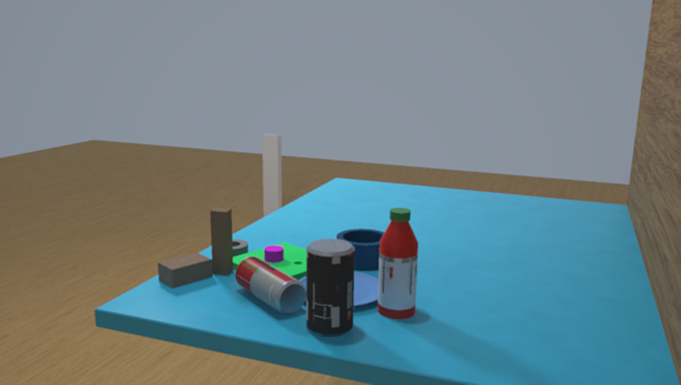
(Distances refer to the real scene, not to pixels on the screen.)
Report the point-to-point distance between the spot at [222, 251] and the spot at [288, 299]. 20.5 centimeters
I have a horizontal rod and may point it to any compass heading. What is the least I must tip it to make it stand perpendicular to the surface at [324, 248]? 89 degrees
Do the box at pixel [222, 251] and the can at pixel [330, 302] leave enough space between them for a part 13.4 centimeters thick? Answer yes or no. yes
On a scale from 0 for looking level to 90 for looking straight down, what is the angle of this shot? 14 degrees
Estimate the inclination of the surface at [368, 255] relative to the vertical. 0 degrees
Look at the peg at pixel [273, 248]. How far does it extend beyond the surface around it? 2.1 centimeters
